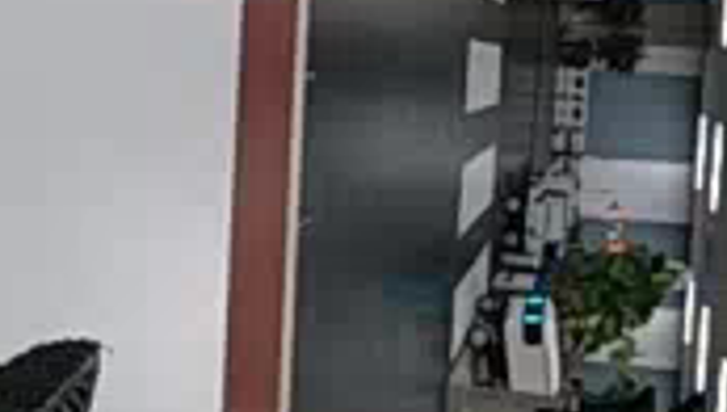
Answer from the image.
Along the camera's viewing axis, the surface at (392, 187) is 465 cm out.
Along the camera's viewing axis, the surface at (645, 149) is 1089 cm out.
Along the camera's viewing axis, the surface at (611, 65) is 1120 cm out.
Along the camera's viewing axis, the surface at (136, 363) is 48 cm out.
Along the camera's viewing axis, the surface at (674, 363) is 1071 cm out.
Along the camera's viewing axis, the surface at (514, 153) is 965 cm out.
